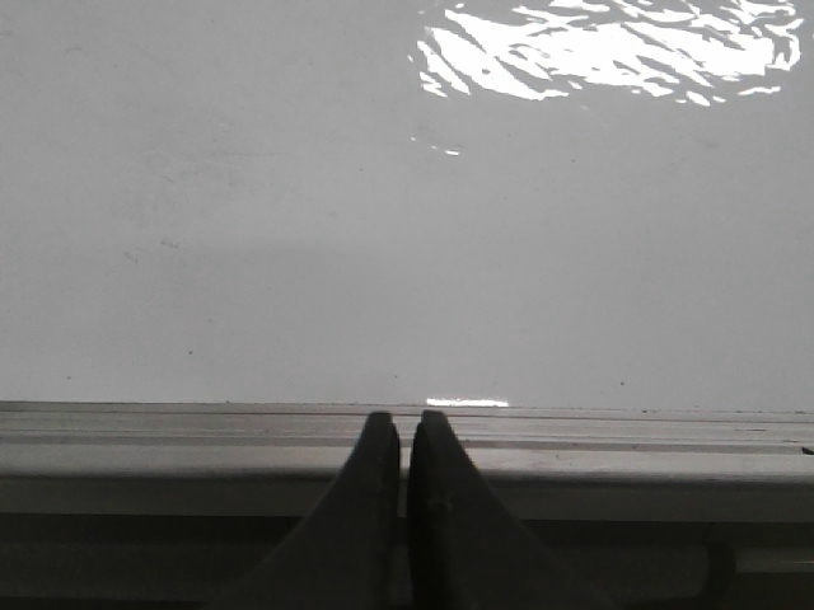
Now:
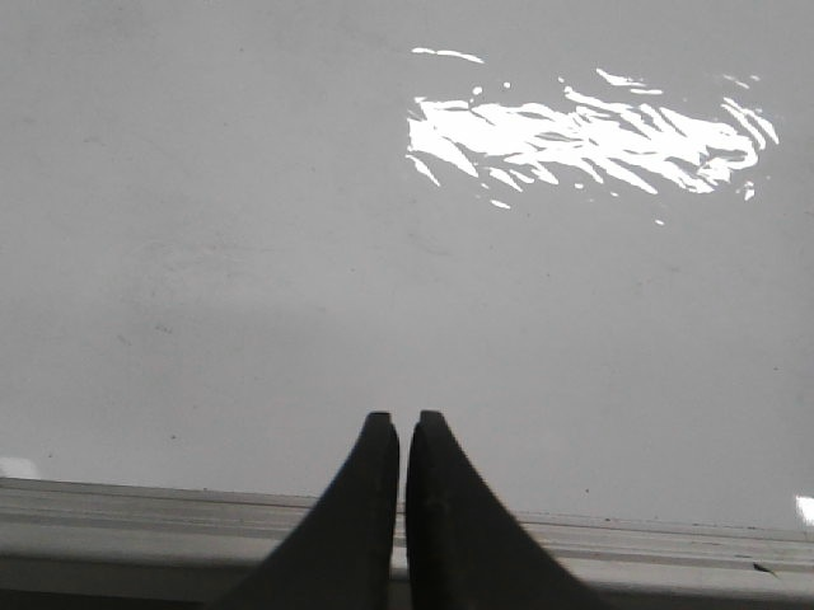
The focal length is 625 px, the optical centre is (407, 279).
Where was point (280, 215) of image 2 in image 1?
[280, 116]
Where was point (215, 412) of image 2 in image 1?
[231, 325]
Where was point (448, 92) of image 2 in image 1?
out of view
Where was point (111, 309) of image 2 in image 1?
[114, 226]
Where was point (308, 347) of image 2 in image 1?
[321, 254]
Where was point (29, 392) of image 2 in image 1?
[40, 315]
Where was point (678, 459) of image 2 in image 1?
[719, 345]
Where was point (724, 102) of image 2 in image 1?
out of view
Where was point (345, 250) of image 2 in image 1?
[352, 150]
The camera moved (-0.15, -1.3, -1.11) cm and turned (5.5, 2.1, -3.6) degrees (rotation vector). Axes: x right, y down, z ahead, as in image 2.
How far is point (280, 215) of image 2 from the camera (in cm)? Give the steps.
Match in image 1: (280, 116)
Lens distortion: small
Corrected for the turn = (280, 116) rotated by (-5.5, -2.1, 3.6) degrees = (267, 169)
Parallax in y = 169 - 215 = -46 px
Pixels from centre = 169 - 279 = -110 px
Depth = (focal length · move down - pixels from centre · move ahead) / parallax = (625 · (-1.3) - (-110) · (-1.11)) / (-46) = (-812.5 - 122.1) / (-46) = -934.6 / (-46) = 20.3 cm
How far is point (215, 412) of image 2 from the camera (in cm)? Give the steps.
Match in image 1: (231, 325)
Lens distortion: small
Corrected for the turn = (231, 325) rotated by (-5.5, -2.1, 3.6) degrees = (199, 375)
Parallax in y = 375 - 412 = -37 px
Pixels from centre = 375 - 279 = 96 px
Depth = (focal length · move down - pixels from centre · move ahead) / parallax = (625 · (-1.3) - 96 · (-1.11)) / (-37) = (-812.5 - (-106.56)) / (-37) = -705.94 / (-37) = 19.1 cm
